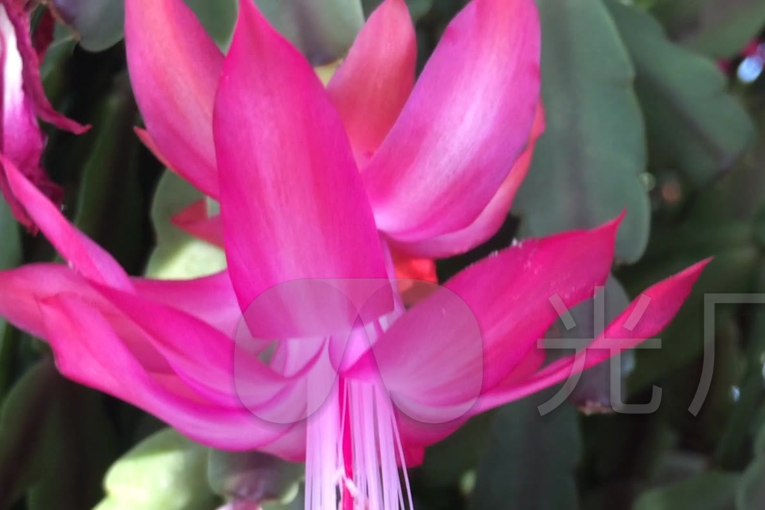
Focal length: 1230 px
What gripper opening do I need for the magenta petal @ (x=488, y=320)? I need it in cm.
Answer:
Somewhere near 1.0 centimeters.
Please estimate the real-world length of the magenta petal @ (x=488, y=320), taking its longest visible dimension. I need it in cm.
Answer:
Around 2.8 centimeters long.
